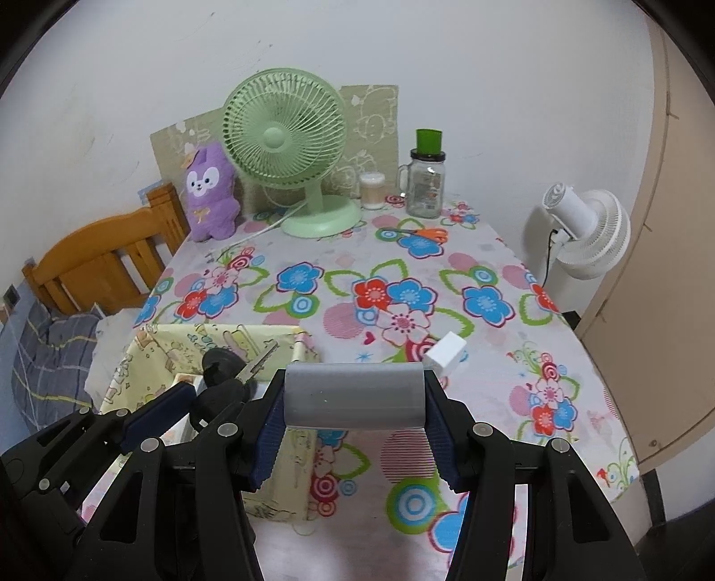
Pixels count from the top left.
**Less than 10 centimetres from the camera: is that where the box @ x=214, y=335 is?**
No.

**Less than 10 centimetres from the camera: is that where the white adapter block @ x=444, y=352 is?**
No.

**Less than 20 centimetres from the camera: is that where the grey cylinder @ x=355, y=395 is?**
Yes.

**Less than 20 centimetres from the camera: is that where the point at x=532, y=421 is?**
No.

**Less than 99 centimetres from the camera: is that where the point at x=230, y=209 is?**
Yes.

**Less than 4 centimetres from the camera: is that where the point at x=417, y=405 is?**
No.

